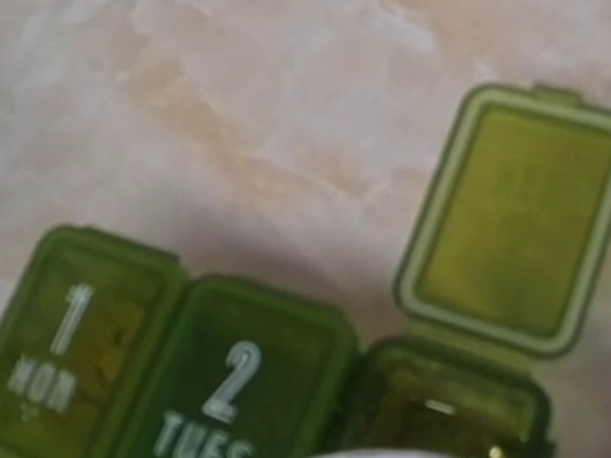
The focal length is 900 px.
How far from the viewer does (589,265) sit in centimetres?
12.6

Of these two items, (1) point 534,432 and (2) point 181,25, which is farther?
(2) point 181,25

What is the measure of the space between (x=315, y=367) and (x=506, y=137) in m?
0.05

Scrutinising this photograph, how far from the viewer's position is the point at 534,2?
17.4 cm

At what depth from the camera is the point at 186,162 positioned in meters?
0.18

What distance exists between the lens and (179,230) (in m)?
0.17

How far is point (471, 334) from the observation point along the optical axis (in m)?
0.13

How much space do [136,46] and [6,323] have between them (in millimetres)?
76

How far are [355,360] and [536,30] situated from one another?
8.2cm

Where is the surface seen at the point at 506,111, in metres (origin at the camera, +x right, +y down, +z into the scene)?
(0.032, -0.019, 0.138)

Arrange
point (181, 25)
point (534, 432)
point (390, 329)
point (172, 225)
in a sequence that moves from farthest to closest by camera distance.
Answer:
point (181, 25), point (172, 225), point (390, 329), point (534, 432)

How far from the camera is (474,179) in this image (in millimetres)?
136

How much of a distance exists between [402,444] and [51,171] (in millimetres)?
101

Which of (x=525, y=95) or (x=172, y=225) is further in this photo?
(x=172, y=225)

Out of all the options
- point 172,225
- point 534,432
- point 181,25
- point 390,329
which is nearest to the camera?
point 534,432

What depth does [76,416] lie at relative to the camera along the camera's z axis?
0.13m

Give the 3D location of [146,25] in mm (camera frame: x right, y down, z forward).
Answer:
(-36, -45, 197)

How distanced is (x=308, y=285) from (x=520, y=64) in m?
0.06

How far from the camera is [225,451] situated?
125 millimetres

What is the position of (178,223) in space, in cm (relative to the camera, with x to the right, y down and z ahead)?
(-2.4, -0.1, 17.2)

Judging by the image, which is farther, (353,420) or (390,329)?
(390,329)

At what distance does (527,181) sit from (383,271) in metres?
0.03

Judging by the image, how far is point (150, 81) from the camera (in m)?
0.19
